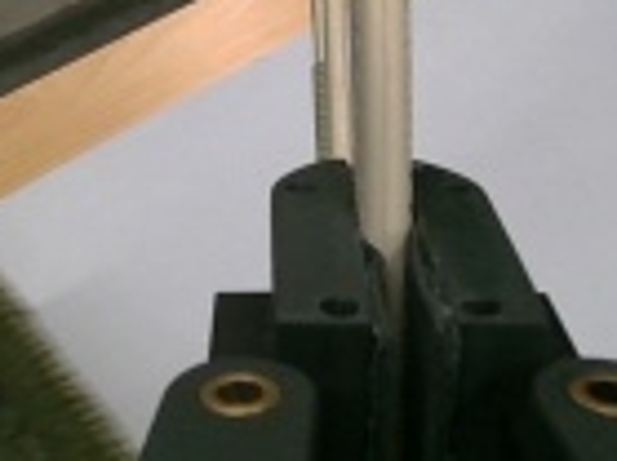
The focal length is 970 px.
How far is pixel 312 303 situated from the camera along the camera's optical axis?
0.267 feet

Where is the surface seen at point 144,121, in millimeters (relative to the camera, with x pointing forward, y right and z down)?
(514, -89, -59)

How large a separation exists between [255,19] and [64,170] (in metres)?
0.182

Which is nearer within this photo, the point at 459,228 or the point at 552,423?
the point at 552,423

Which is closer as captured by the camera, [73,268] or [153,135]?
[73,268]

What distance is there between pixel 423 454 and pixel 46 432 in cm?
27.7

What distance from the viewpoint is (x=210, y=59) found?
581 millimetres

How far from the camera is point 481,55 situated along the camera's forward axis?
0.548 meters

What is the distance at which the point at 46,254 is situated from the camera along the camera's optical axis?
0.450 m

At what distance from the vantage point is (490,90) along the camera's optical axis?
528 mm

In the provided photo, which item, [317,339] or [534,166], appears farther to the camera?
[534,166]

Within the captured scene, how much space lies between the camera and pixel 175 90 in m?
0.562

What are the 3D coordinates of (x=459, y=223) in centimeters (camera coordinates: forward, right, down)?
(9.5, 1.5, -0.1)

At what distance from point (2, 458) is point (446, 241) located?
0.325 metres

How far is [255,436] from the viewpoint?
0.068m

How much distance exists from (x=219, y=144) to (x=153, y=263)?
0.278 ft

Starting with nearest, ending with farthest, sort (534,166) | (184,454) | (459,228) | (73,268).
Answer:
(184,454) < (459,228) < (73,268) < (534,166)

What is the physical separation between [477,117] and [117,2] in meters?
1.246

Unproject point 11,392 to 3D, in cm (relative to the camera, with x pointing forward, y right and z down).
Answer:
(37.0, -11.5, 6.2)

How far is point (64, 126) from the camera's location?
54.0 cm

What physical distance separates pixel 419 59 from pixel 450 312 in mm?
480

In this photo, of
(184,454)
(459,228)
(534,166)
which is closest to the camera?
(184,454)

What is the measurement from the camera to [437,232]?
93 mm
